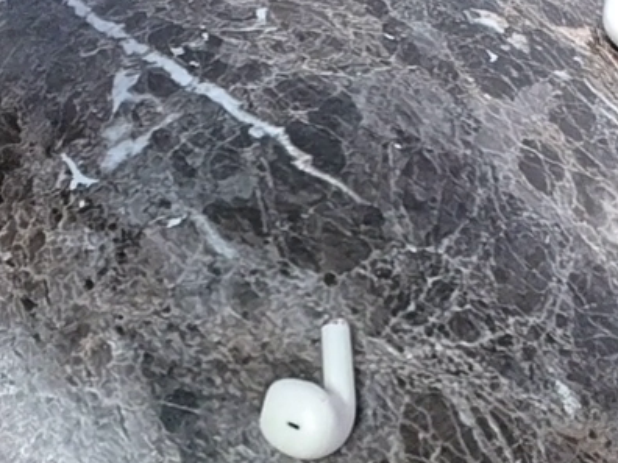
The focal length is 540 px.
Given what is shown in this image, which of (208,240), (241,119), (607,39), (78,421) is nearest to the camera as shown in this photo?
(78,421)

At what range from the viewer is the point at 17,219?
136 mm

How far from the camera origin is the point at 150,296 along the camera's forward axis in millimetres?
123

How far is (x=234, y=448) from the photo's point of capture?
0.104 m

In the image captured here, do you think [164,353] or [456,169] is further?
[456,169]

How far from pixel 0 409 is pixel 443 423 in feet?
0.335

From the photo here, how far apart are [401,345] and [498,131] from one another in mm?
74

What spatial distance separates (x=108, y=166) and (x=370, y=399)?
3.77 inches

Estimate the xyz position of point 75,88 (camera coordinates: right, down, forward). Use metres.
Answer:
(-0.077, -0.049, 0.164)

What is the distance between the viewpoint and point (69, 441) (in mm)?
104

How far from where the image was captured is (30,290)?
12.4 centimetres

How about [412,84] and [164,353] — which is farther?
[412,84]

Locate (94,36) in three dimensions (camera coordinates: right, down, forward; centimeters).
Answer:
(-7.8, -7.3, 17.9)

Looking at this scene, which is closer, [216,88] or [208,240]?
[208,240]

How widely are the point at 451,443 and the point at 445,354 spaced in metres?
0.020

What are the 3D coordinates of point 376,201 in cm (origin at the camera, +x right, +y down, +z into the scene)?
(1.7, -0.8, 13.6)

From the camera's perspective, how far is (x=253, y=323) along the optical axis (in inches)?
4.68

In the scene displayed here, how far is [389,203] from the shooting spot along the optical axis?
136mm

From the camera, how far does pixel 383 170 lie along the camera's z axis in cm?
14.2

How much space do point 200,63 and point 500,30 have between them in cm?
10.6

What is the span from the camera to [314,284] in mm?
124

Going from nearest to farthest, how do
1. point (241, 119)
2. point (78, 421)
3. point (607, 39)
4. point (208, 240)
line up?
point (78, 421) < point (208, 240) < point (241, 119) < point (607, 39)
